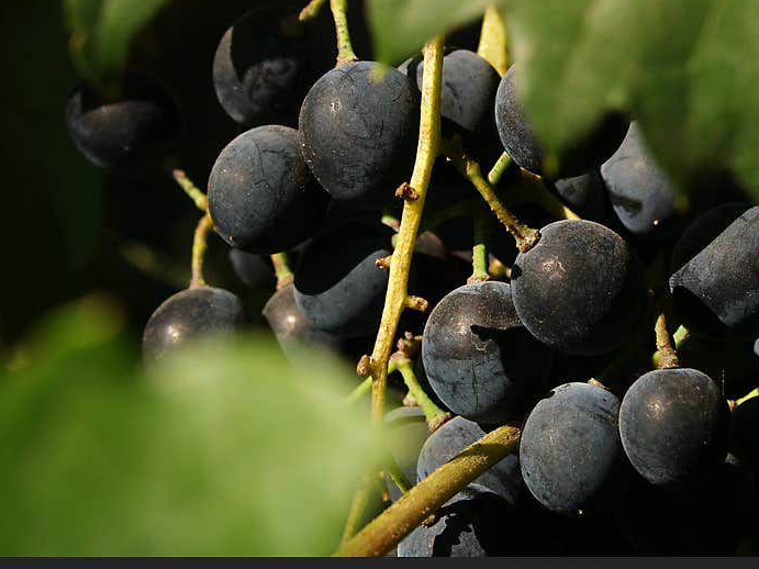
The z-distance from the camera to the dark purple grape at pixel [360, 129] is 18.8 centimeters.
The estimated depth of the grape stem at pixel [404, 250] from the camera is 18.1 centimeters.
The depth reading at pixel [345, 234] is 20.7 centimeters.
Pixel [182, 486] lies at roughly 11.3 centimeters from the camera.
